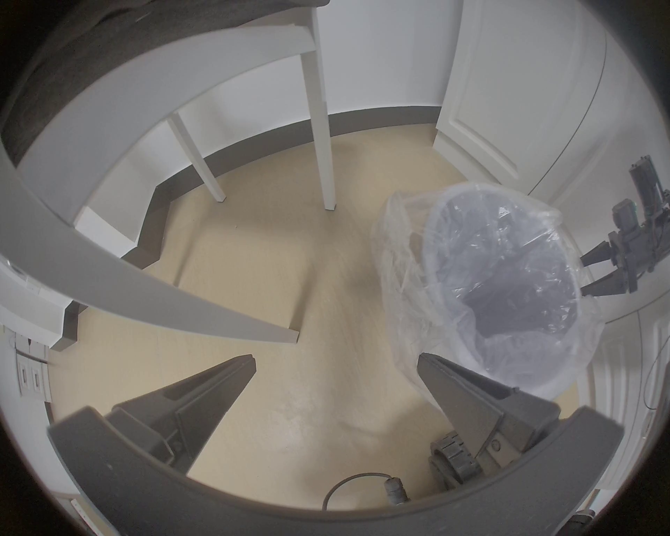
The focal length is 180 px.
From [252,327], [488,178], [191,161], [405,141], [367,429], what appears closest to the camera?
[252,327]

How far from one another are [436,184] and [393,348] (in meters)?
0.50

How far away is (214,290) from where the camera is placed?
0.39m

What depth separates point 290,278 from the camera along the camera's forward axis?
389 millimetres

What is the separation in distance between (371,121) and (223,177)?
63.6 centimetres

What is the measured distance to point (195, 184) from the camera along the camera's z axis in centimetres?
54.8

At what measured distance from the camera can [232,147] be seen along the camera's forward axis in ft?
1.68

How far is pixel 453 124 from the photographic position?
0.43 metres

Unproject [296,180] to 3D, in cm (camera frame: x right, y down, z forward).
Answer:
(-12.0, -27.6, 52.3)

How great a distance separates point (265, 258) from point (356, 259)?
21.4 cm

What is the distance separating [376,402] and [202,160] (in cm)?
70.4

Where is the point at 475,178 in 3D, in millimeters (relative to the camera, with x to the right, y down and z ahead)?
(470, -302, 468)

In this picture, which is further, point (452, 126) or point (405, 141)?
point (405, 141)

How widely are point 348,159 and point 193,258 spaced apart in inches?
22.53

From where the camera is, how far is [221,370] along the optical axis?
6.8 cm

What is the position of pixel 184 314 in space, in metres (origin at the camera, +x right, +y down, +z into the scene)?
(-0.094, 0.029, 0.091)

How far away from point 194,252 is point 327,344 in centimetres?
45.0

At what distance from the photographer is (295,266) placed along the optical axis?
40.1 cm

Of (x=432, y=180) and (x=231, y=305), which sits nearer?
(x=231, y=305)

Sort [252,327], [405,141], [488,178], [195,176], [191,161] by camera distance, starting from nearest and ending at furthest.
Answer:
1. [252,327]
2. [191,161]
3. [488,178]
4. [195,176]
5. [405,141]

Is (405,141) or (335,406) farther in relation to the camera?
(405,141)

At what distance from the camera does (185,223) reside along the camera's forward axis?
0.49m

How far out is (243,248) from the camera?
43.1 cm
